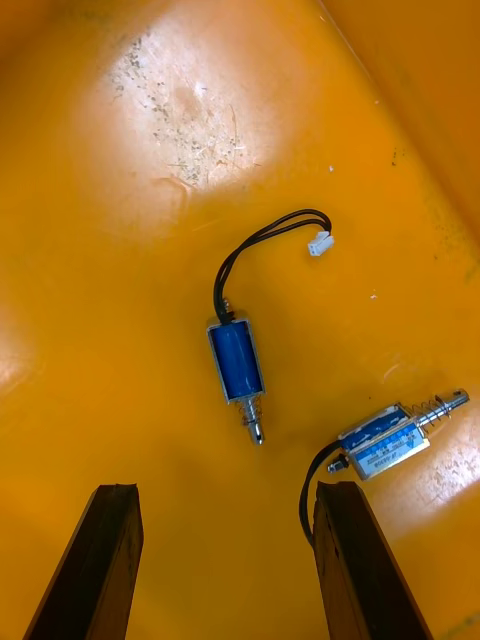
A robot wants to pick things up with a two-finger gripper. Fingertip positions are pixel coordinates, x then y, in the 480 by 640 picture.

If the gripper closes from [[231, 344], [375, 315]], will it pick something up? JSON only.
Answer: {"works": false, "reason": "finger_hits_object"}

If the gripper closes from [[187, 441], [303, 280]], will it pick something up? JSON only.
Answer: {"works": true}

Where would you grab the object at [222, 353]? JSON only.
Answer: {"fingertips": [[194, 388], [290, 360]]}

